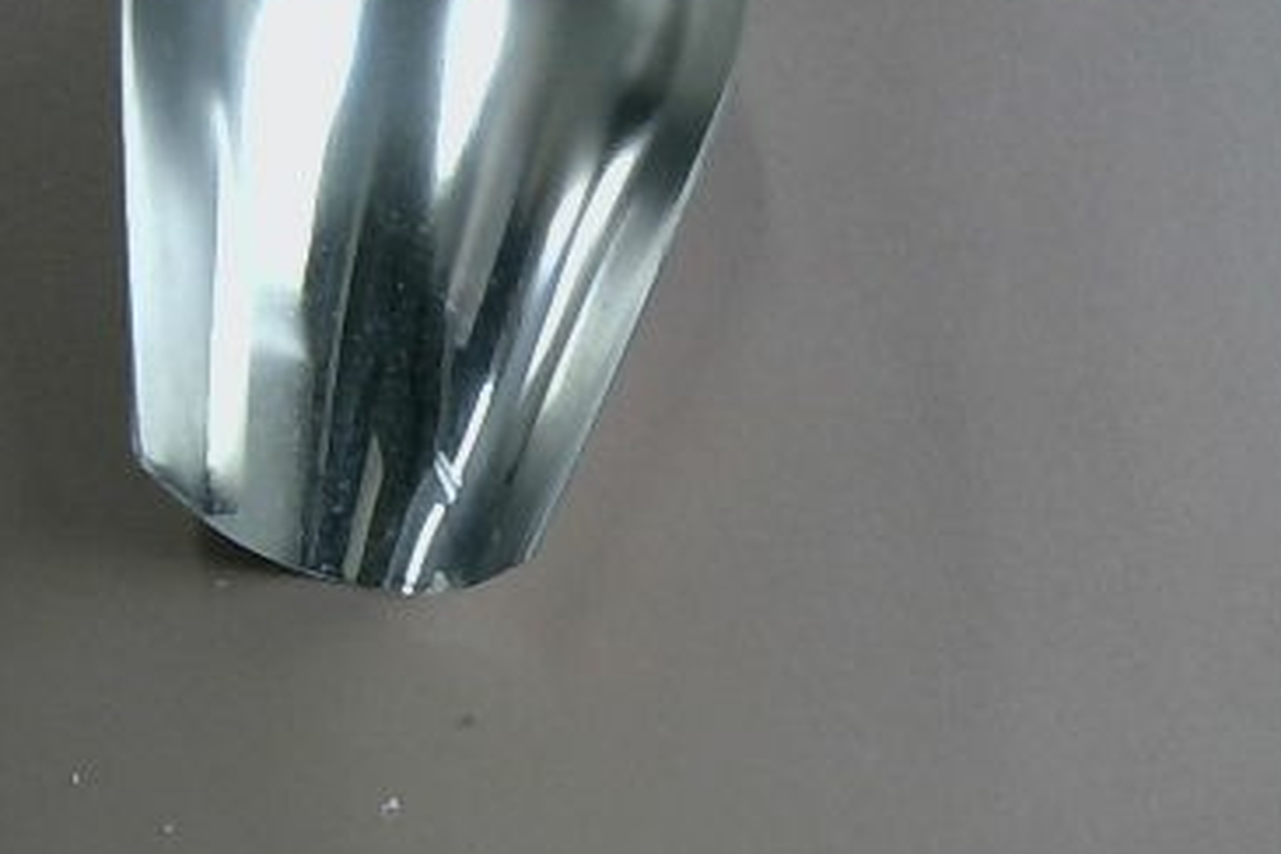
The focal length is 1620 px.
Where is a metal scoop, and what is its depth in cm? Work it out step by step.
Location: (428, 61)
Endpoints: (131, 215), (677, 215)
Size in pixels = 677 - 131 = 546 px
Actual size ≈ 9.1 cm
Distance = focal length · actual size / size in pixels = 1620 · 9.1 / 546 = 27.0 cm
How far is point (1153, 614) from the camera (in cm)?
29.8
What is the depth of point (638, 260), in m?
0.283
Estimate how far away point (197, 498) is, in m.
0.275
